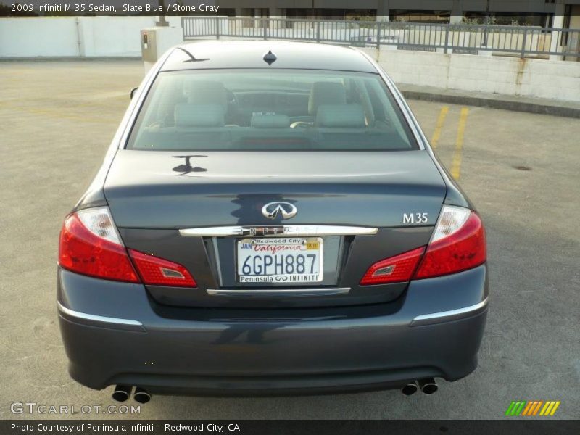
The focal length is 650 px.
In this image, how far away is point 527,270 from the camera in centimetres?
482

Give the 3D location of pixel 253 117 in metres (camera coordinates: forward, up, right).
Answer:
(3.30, 0.51, -0.19)

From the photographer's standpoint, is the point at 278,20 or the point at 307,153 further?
the point at 278,20

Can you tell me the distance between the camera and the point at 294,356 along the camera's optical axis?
2373mm

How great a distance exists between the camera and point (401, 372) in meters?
2.47

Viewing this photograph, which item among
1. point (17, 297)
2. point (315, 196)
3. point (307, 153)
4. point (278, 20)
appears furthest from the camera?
point (278, 20)

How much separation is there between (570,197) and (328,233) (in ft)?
17.5

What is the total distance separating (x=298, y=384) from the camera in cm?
241

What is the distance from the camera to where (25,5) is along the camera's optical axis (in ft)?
127

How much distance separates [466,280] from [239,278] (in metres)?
0.89

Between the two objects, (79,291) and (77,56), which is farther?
(77,56)

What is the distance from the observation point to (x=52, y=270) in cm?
477

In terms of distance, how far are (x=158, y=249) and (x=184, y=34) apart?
2274 centimetres

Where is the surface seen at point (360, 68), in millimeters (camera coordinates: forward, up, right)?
(3674, 845, 401)

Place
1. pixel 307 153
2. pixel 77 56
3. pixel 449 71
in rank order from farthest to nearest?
1. pixel 77 56
2. pixel 449 71
3. pixel 307 153

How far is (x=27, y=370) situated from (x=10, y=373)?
80 mm

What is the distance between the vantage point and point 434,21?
4991cm

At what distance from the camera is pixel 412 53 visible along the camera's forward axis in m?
16.9

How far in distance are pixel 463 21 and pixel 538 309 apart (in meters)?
43.1

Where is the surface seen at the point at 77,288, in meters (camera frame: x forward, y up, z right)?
(2.46, -0.27, -0.81)

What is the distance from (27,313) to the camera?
4039mm

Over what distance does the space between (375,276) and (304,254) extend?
0.96 ft

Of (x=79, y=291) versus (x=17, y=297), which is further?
(x=17, y=297)
